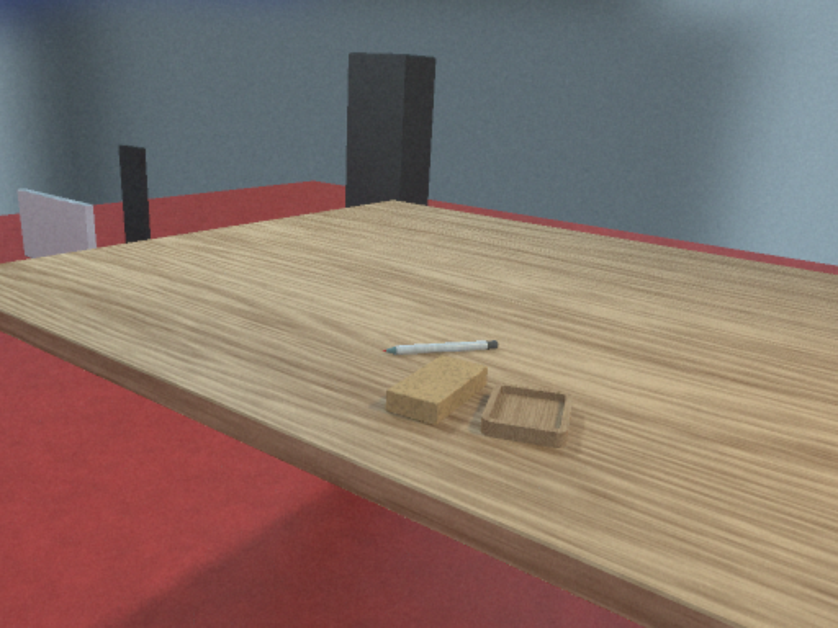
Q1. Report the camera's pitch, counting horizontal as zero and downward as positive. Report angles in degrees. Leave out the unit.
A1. 18

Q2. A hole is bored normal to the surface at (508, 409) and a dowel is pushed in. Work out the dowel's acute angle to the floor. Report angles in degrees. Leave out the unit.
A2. 90

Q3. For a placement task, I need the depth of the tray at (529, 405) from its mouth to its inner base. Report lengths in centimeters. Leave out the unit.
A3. 0.8

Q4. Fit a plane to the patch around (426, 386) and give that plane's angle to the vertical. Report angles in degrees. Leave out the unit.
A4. 90

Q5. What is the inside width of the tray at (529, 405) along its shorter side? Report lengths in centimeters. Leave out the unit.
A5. 6.0

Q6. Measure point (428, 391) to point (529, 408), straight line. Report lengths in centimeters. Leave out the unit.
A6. 9.4

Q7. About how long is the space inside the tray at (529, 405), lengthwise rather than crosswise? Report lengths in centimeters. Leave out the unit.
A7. 7.4

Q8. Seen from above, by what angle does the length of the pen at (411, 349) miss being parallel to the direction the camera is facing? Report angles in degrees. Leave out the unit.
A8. 73

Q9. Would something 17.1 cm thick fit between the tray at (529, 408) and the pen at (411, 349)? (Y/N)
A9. N

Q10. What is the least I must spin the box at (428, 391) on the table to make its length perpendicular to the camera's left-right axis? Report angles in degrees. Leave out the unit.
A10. 28

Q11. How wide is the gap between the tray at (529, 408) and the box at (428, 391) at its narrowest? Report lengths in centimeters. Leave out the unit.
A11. 1.8

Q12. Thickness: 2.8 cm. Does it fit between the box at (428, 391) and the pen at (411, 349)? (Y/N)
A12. Y

